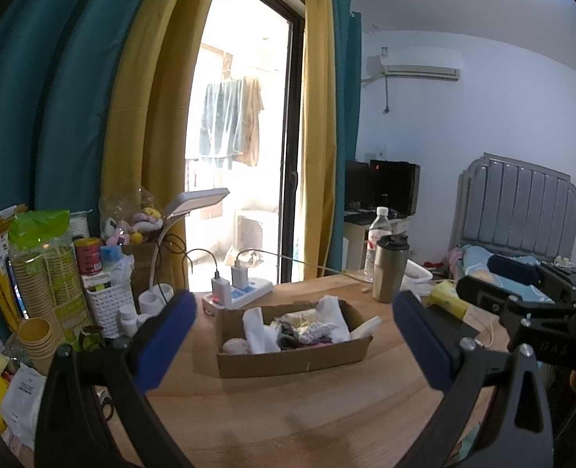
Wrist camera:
the depth at point (384,350) (feet)? Format: JSON
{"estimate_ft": 1.3}

Give me the depth of point (415,138). [feet] Format: JSON
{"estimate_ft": 6.3}

please estimate depth for the shallow cardboard box located at (294,358)
[feet] Format: JSON
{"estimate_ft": 1.1}

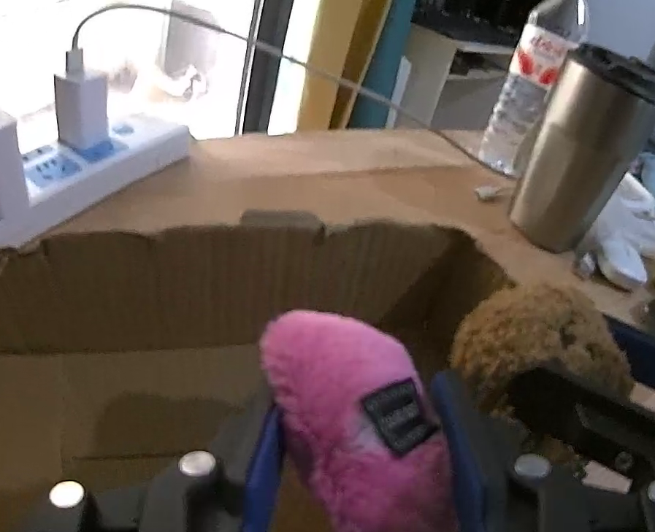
the depth at the brown toy located at (539,339) (feet)? Format: JSON
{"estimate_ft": 0.4}

Give me the depth of point (408,174). [feet] Format: JSON
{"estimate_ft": 1.3}

please estimate depth for the power strip located at (71,164)
[feet] Format: JSON
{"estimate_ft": 0.9}

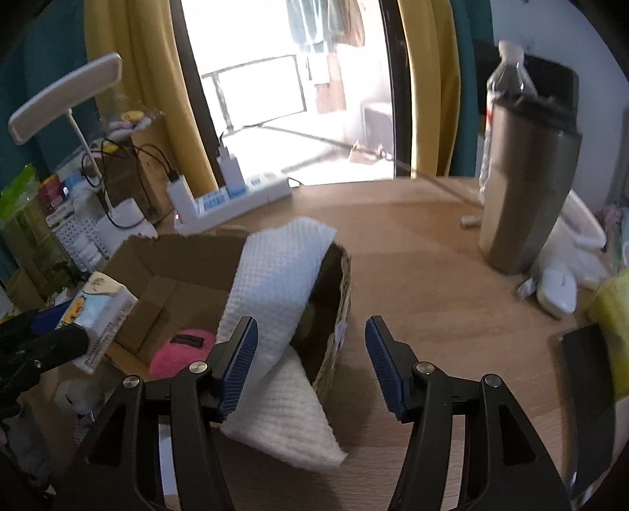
the depth at the cardboard box located at (177,267) (feet)? Format: JSON
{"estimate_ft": 0.8}

Give me the depth of point (362,165). [feet] Format: JSON
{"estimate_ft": 6.0}

please estimate depth for the white cloth located at (275,299)
[feet] Format: JSON
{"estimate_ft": 0.5}

